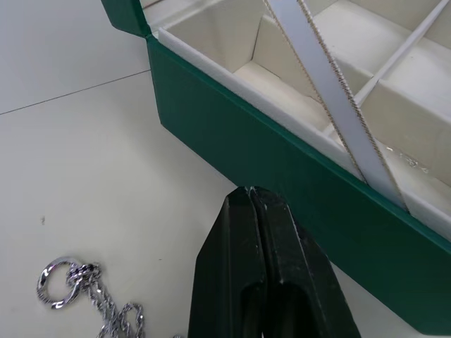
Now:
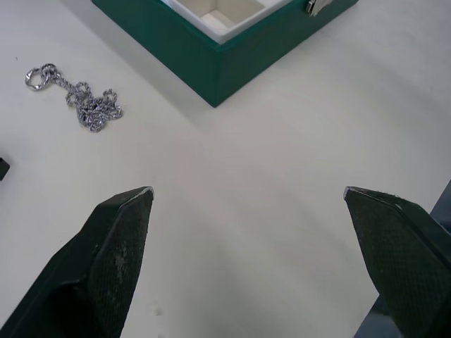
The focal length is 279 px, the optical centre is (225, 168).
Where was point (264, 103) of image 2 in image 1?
out of view
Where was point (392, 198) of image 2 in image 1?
on the gripper
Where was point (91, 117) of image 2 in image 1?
out of view
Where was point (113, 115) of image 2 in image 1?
out of view
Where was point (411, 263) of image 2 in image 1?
on the gripper
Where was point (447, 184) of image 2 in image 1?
out of view
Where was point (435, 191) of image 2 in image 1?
out of view
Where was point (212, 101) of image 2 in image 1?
out of view
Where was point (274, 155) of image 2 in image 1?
out of view
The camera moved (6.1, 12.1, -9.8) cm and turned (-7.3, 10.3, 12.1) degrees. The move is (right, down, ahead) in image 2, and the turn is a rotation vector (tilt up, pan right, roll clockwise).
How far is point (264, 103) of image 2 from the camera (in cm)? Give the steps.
In image 1: out of view, so can't triangulate
Estimated depth ≈ 23.5 cm
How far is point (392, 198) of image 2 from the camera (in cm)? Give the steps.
In image 1: it moves with the camera, so can't triangulate
Estimated depth ≈ 8.2 cm
